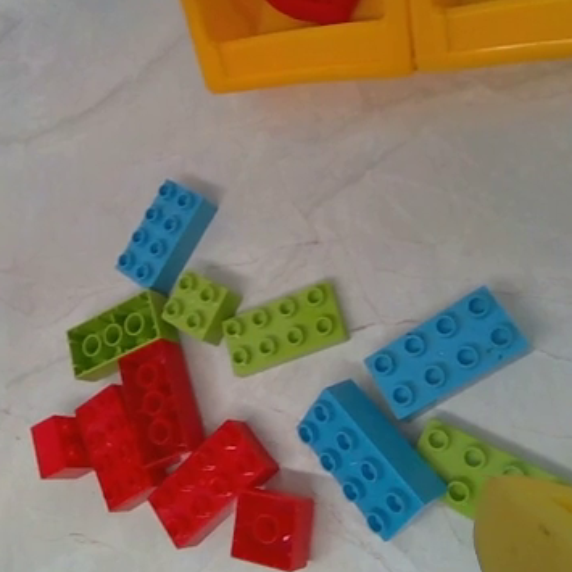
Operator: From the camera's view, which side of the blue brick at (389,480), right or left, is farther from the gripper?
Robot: right
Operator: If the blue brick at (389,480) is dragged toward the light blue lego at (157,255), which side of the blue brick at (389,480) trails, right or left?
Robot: right
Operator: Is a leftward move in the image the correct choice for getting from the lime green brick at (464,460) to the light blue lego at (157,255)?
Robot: yes
